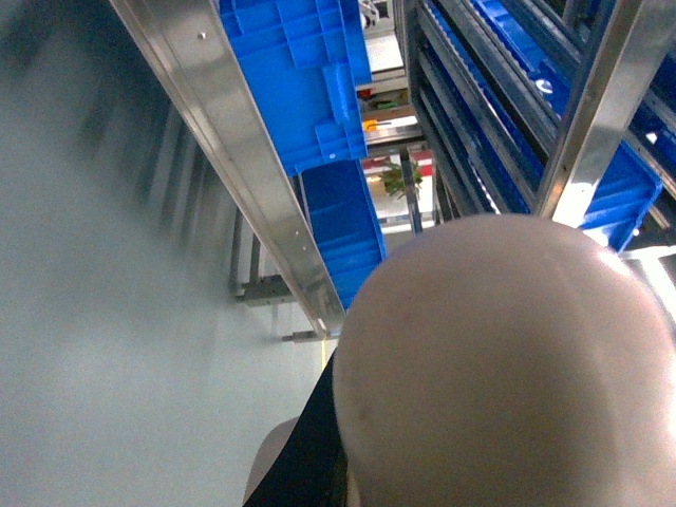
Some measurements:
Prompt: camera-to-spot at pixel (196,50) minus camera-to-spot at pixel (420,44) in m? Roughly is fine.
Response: -1.08 metres

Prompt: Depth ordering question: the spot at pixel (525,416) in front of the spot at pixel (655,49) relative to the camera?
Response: yes

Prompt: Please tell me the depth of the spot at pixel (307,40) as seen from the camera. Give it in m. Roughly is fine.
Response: 0.53 metres

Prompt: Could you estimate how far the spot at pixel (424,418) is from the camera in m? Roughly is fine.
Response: 0.07 metres

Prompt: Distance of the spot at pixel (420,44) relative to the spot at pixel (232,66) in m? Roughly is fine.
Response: 1.27 metres

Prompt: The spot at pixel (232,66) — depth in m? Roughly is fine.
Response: 0.48 metres

